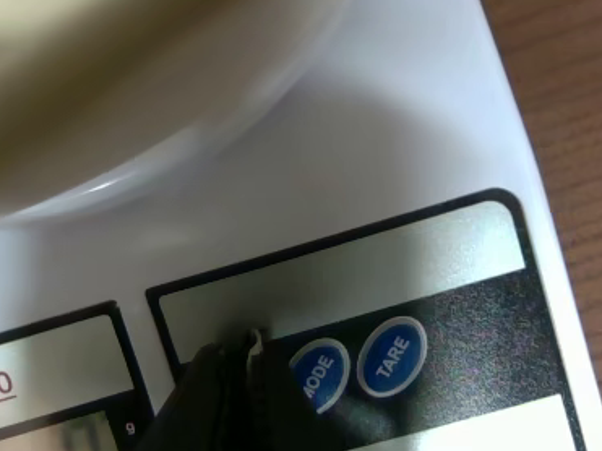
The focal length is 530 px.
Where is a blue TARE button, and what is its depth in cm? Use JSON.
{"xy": [391, 357], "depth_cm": 9.9}
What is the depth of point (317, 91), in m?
0.102
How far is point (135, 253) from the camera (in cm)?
10.3
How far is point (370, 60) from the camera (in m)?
0.101
